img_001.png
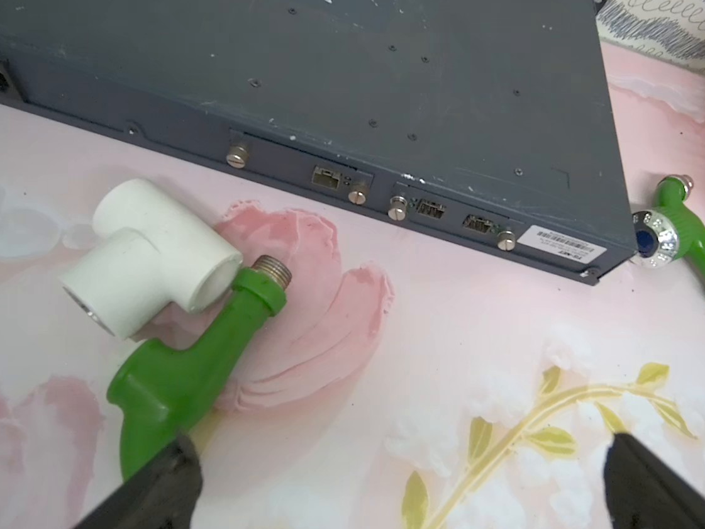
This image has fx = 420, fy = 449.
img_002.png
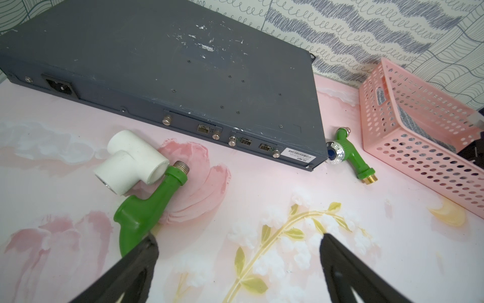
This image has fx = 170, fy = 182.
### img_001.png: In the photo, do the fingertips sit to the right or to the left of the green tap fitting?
right

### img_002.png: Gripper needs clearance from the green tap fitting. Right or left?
right

